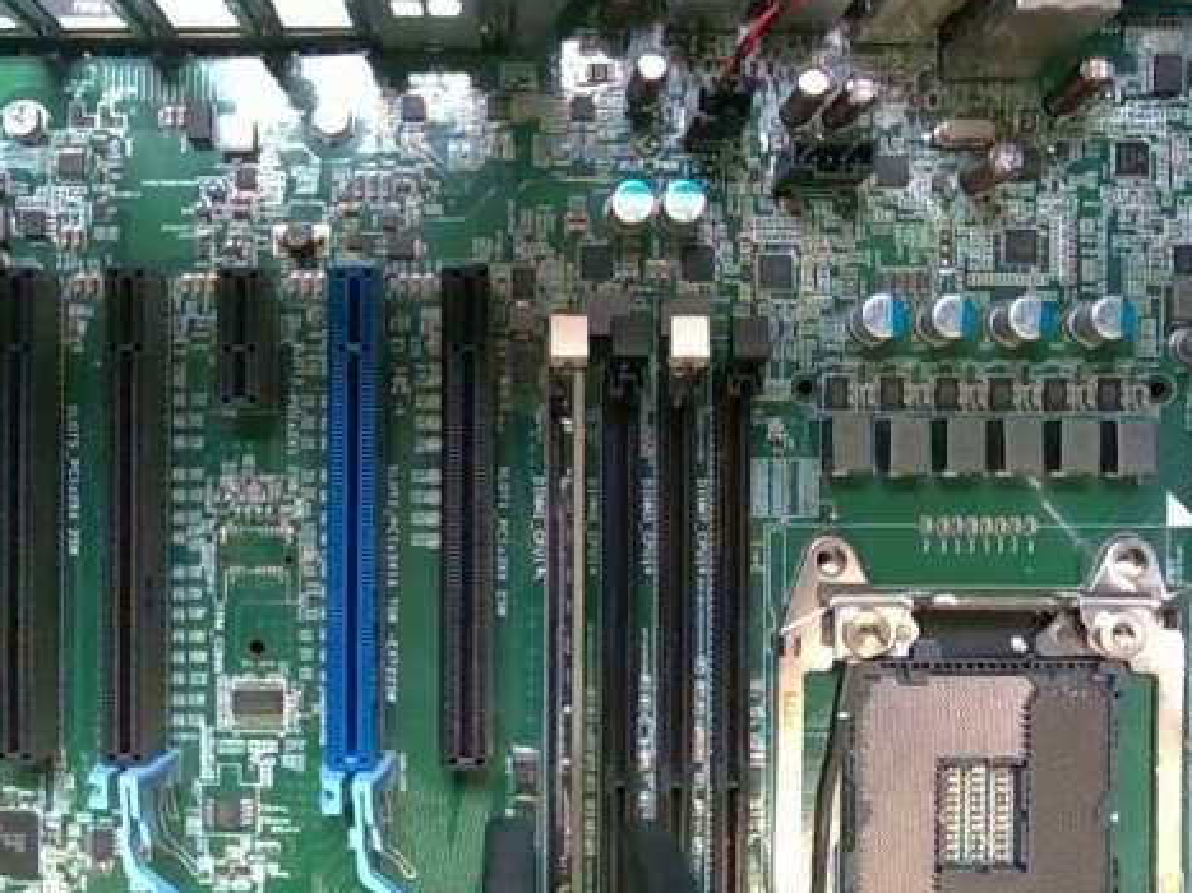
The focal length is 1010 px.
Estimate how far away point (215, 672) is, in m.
0.189
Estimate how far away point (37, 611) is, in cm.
18.2
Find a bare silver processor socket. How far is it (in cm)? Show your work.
Location: (976, 797)
Edges: (772, 780), (1183, 780)
Size in pixels = 1183 - 772 = 411 px
Physical size: about 7.7 cm
Depth = focal length * physical size / size in pixels = 1010 * 7.7 / 411 = 18.9 cm
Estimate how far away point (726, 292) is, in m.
0.188
